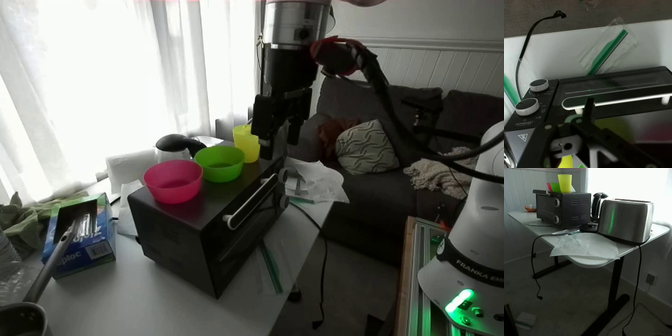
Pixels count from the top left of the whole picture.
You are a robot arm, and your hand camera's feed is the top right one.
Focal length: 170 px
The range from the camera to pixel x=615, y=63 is 18.8 inches.
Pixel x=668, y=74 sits 16.0 inches from the camera.
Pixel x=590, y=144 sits 3.7 inches from the camera.
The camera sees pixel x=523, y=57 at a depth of 19.1 inches.
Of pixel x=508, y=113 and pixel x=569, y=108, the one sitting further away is pixel x=508, y=113.
